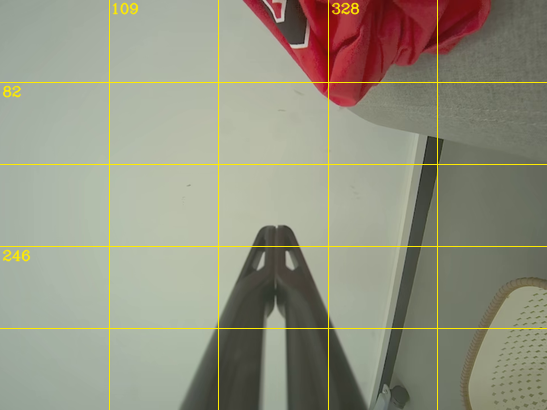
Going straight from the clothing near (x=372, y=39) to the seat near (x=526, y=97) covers 8.2 centimetres.
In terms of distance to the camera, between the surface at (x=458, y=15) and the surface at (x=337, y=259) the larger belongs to the surface at (x=337, y=259).
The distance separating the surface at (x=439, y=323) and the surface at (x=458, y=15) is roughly 72.7 centimetres.
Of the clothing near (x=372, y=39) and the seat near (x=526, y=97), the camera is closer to the seat.
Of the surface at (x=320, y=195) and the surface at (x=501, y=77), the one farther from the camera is the surface at (x=320, y=195).
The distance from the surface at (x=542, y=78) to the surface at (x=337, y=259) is 61.5 centimetres.
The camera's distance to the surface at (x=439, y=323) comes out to 65.3 centimetres.
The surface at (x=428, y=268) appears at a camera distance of 69.3 centimetres.
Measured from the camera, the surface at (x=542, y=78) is 11.6 centimetres away.
